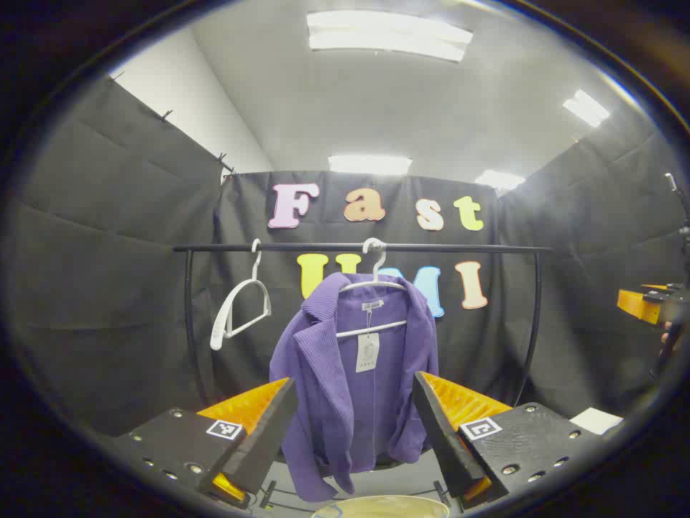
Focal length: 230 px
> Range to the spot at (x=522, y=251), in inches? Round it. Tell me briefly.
The spot at (x=522, y=251) is at a depth of 17 in.
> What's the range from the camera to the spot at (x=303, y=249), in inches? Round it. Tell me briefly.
The camera is separated from the spot at (x=303, y=249) by 20 in.
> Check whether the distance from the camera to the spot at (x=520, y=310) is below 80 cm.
no
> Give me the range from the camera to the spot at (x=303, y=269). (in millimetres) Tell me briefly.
Seen from the camera, the spot at (x=303, y=269) lies at a depth of 1275 mm.
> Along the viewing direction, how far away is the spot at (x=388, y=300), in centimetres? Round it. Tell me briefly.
The spot at (x=388, y=300) sits 46 cm from the camera.
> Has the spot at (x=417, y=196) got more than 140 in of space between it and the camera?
no
